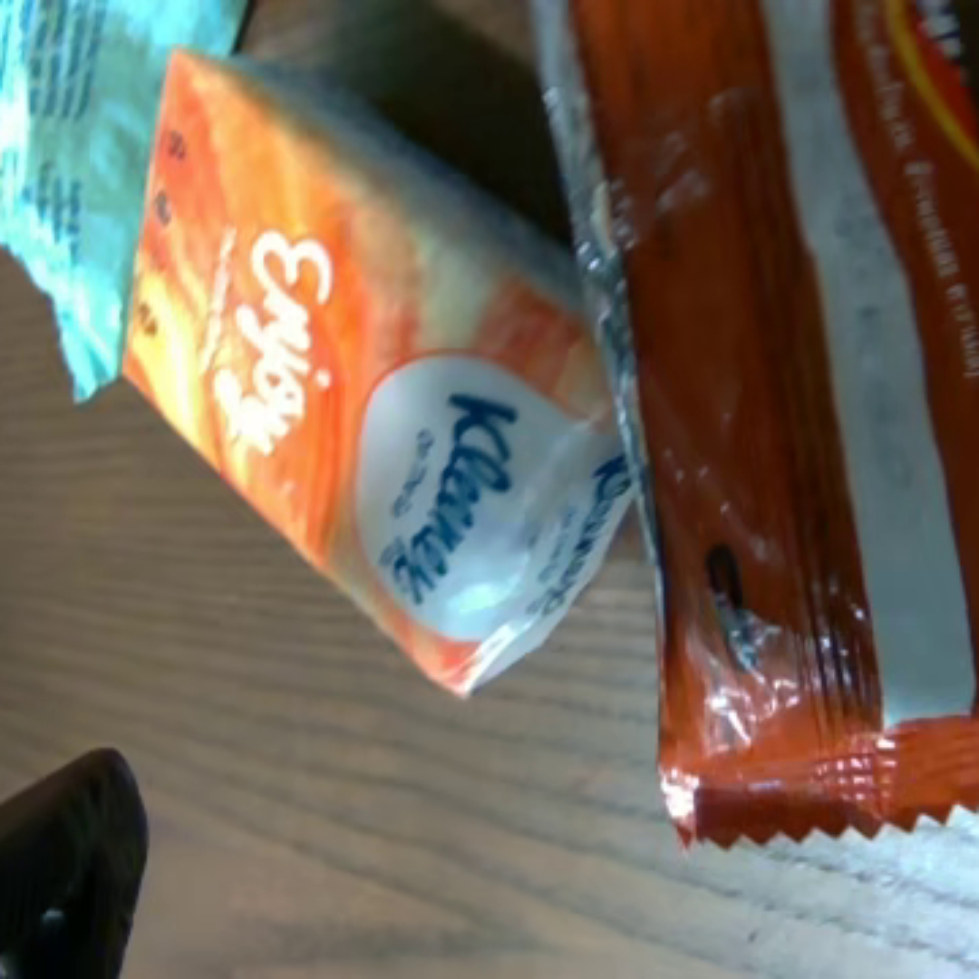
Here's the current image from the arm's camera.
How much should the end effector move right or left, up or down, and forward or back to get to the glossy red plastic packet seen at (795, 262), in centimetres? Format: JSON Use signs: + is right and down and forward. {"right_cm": 2.1, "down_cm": -5.6, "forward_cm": 0.9}
